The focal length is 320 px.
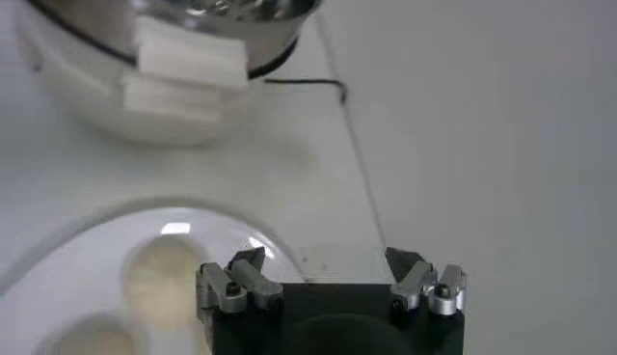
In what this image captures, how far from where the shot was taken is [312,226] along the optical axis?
17.24 inches

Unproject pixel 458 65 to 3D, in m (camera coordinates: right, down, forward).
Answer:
(0.199, -0.155, 0.428)

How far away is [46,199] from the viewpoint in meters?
0.320

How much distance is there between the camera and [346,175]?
494 mm

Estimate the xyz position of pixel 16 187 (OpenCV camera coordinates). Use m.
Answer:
(-0.295, 0.009, 0.313)

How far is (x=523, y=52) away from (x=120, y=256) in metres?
0.490

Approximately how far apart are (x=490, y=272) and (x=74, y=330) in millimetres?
430

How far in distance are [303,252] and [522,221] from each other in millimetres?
256

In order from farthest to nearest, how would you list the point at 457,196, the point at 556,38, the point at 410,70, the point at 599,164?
1. the point at 410,70
2. the point at 457,196
3. the point at 556,38
4. the point at 599,164

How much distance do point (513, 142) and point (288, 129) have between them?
0.291 metres

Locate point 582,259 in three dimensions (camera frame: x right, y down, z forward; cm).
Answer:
(24.6, 7.3, 28.4)

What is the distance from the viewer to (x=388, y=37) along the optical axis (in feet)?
1.865

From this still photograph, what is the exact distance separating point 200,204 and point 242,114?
0.145 metres

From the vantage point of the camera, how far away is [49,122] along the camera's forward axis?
0.345 metres

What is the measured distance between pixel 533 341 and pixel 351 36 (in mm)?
560

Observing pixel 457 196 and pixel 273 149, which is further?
pixel 273 149

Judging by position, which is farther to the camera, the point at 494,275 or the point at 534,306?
the point at 494,275

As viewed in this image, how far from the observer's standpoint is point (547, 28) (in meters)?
0.335

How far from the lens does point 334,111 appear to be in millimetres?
529

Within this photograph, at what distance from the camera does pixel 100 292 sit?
0.305 meters

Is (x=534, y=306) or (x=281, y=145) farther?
(x=281, y=145)

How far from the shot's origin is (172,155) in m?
0.388

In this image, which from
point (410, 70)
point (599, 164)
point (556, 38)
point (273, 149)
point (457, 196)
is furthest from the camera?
point (410, 70)
